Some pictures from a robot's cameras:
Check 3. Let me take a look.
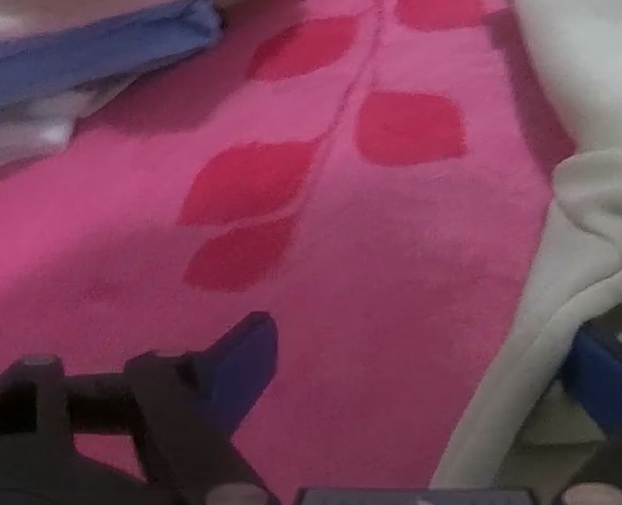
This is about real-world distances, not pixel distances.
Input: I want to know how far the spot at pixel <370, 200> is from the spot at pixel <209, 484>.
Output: 155 mm
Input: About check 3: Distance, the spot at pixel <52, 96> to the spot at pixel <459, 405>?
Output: 220 mm
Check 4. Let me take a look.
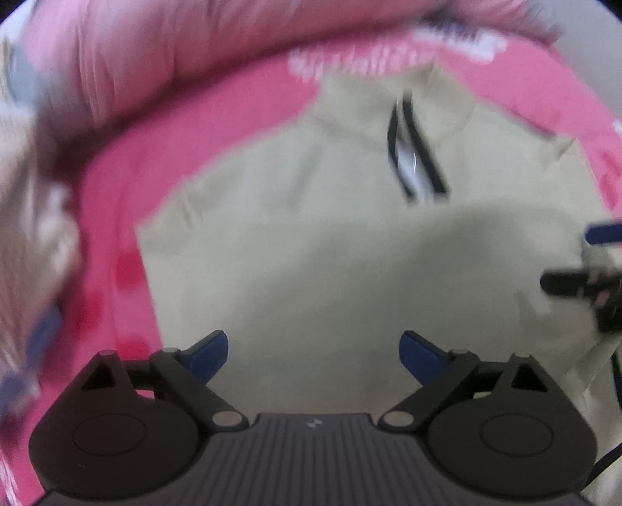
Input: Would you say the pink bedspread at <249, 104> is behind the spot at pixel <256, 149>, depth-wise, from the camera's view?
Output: yep
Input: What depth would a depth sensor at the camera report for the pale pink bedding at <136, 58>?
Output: 201 mm
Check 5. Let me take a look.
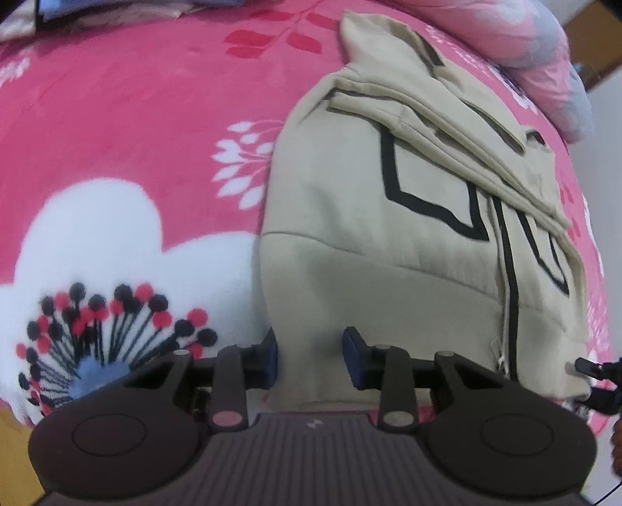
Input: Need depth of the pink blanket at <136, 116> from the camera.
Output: 167 mm
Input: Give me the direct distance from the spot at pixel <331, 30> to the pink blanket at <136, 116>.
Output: 279 mm
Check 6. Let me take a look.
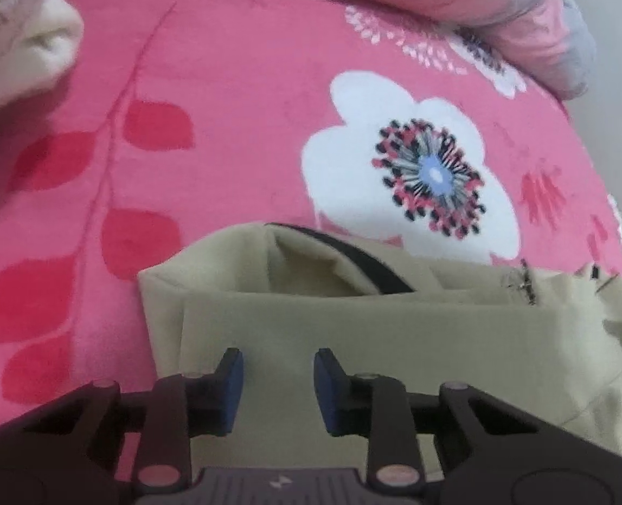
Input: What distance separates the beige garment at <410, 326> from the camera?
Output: 176 mm
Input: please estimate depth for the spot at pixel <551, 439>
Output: 65 mm
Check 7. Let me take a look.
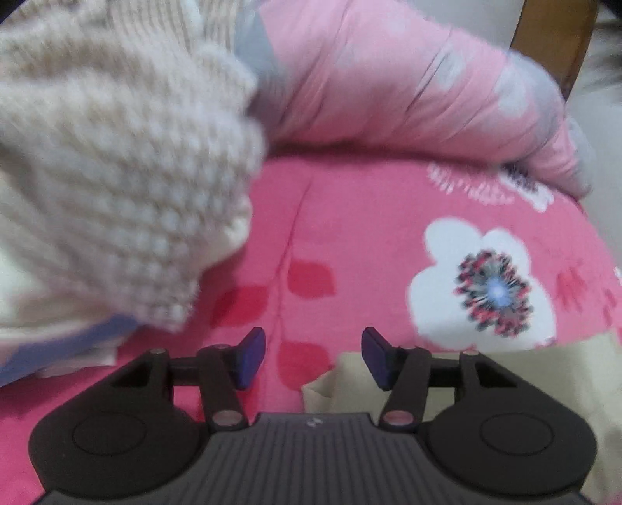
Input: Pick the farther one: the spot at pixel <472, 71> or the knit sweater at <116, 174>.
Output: the spot at pixel <472, 71>
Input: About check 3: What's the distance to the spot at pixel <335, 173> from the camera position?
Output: 223 mm
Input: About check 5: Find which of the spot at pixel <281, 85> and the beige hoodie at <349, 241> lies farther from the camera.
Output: the spot at pixel <281, 85>
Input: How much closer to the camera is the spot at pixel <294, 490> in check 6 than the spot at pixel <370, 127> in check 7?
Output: 294 mm
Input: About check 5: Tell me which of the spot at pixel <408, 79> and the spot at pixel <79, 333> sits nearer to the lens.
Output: the spot at pixel <79, 333>
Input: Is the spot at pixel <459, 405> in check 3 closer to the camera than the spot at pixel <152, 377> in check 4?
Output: nope
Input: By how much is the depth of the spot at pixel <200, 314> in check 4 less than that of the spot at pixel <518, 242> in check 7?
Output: 180 mm
